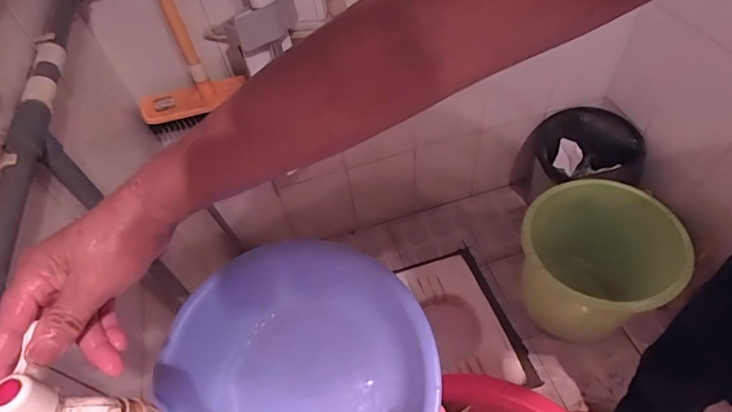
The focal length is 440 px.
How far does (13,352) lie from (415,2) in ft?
1.08

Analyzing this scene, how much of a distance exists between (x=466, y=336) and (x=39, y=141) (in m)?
1.05

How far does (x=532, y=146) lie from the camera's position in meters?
1.30

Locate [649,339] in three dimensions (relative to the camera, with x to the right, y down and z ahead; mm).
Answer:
(713, 335, 1106)

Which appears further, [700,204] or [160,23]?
[700,204]

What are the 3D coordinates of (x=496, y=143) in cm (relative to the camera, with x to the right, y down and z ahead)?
(40.7, -19.5, 136.9)

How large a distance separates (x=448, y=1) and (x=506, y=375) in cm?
107.1

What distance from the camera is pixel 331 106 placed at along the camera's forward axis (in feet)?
0.96

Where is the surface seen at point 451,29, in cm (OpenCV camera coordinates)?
(5.3, -10.9, 27.3)

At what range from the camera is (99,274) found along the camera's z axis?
0.28m

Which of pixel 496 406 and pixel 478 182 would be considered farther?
pixel 478 182

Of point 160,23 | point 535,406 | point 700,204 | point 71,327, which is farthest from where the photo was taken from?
point 700,204

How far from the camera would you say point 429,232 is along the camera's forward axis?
1392mm

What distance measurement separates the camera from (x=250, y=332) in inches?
25.15

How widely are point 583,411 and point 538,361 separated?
0.15 meters

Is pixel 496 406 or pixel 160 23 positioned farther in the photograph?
pixel 496 406

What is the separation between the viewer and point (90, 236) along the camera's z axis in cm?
28.2

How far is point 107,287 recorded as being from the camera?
284 mm

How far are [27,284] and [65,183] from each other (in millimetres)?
296

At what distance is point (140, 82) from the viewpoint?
85.8 cm

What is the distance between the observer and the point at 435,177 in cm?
139.5

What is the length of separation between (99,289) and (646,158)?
1.24 m

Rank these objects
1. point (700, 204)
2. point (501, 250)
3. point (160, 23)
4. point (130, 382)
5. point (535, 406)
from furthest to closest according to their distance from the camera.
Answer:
point (501, 250) > point (700, 204) > point (535, 406) > point (160, 23) > point (130, 382)
